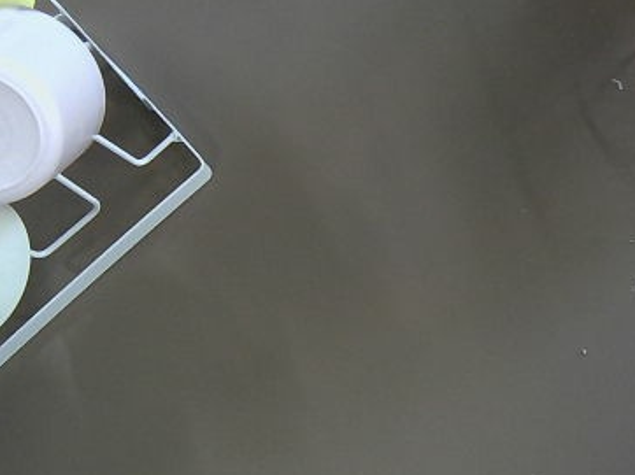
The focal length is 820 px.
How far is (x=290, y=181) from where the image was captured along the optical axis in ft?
1.477

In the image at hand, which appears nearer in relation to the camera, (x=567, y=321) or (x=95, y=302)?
(x=567, y=321)

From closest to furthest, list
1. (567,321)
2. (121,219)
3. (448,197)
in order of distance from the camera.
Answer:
(567,321) < (448,197) < (121,219)

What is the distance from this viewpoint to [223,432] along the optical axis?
1.379 feet

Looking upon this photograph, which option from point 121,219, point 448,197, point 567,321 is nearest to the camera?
point 567,321

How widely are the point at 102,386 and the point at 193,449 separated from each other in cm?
6.1

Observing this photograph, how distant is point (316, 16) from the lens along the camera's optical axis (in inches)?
18.63

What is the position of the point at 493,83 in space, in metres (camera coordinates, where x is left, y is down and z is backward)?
(-0.096, -0.084, -0.445)

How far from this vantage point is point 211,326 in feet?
1.432

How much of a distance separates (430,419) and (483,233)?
0.331 feet

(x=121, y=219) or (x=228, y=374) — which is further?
(x=121, y=219)

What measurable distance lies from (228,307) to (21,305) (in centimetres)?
11.4

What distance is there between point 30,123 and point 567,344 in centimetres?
26.4

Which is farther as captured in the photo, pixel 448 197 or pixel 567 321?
pixel 448 197

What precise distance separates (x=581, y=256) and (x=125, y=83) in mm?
270

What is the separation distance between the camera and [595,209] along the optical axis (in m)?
0.417

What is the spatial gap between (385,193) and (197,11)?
0.155 m

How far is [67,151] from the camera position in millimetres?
331

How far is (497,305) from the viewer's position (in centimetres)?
41.3

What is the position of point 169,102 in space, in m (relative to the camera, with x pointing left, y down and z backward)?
(0.082, -0.075, -0.475)

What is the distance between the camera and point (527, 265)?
16.35 inches

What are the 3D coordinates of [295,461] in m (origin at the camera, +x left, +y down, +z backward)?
(0.011, 0.114, -0.410)

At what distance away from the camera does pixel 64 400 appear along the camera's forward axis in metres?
0.440
